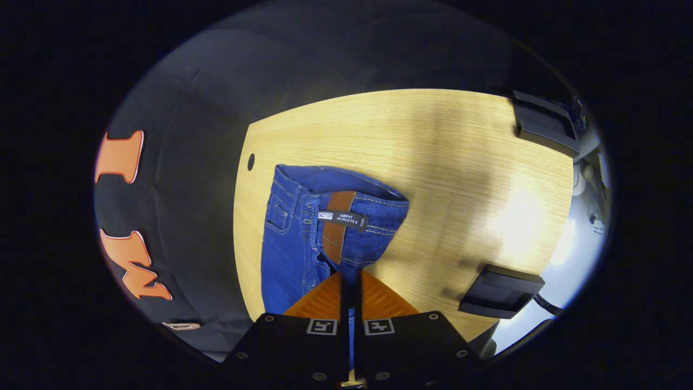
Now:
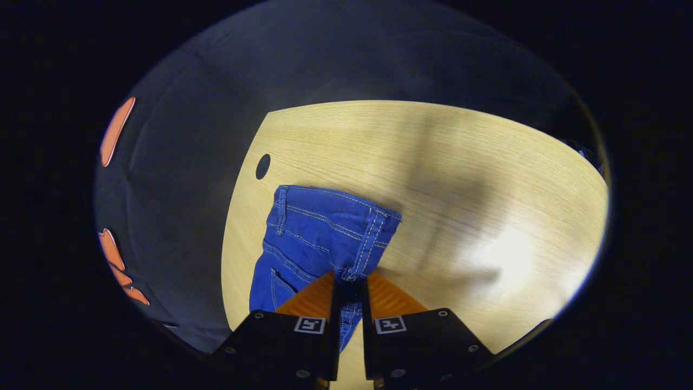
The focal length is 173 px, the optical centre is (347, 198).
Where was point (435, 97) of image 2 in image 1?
[383, 82]
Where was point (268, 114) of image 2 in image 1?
[250, 125]
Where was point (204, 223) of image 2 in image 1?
[217, 213]
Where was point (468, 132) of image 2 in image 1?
[341, 111]
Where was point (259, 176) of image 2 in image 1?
[249, 169]
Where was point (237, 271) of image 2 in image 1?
[244, 244]
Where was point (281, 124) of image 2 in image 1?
[258, 131]
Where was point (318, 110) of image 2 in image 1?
[276, 118]
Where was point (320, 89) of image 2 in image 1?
[283, 98]
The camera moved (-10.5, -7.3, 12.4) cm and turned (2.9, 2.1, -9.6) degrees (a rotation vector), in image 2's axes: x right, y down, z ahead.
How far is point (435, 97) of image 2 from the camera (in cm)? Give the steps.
Match in image 1: (383, 82)
Lens distortion: too large to triangulate
Depth ≈ 47.4 cm
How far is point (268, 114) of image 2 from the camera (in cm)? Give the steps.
Match in image 1: (250, 125)
Lens distortion: too large to triangulate
Depth ≈ 38.5 cm
